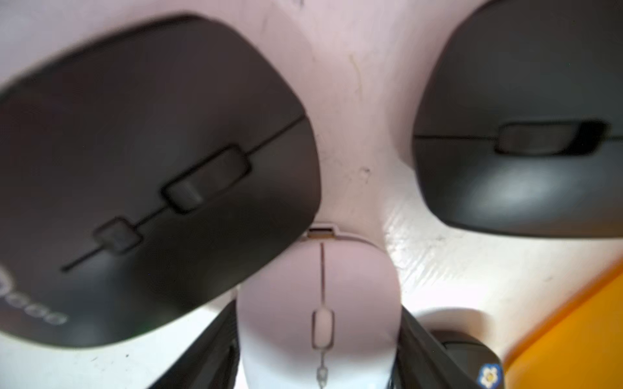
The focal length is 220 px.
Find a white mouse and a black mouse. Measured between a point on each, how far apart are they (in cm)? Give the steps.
White mouse: pixel (319, 304), depth ≈ 6.9 cm
Black mouse: pixel (161, 172), depth ≈ 4.2 cm
Offset in the image plane ≈ 4.8 cm
Depth offset = 6.9 - 4.2 = 2.7 cm
Total distance = √(offset in the image plane² + depth offset²) = √(4.8² + 2.7²) = 5.5 cm
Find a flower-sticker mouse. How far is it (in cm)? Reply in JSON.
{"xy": [490, 376], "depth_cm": 9.7}
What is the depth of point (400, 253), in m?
0.087
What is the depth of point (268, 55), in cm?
5.6
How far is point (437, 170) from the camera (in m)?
0.055
